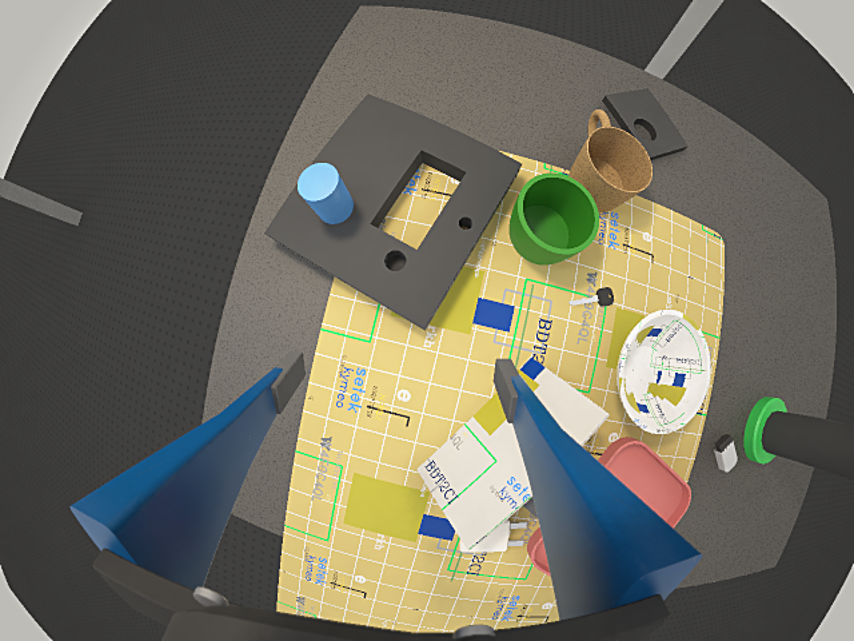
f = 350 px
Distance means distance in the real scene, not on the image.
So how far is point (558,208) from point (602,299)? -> 10 centimetres
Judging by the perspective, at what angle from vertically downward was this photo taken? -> 5°
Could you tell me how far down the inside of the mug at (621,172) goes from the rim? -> 6 centimetres
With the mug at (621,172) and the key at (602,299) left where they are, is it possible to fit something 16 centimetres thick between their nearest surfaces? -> No
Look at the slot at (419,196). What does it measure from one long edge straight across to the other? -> 5 centimetres
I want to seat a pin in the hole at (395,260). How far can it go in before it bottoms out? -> 2 centimetres
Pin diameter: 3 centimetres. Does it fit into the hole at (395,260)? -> No
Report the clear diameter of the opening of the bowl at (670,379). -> 11 centimetres
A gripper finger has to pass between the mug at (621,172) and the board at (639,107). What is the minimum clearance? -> 5 centimetres
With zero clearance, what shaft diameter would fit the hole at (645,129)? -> 3 centimetres
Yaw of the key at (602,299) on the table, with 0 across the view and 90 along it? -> 9°
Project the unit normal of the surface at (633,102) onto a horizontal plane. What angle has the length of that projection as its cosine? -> 90°
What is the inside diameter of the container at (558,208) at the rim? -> 7 centimetres
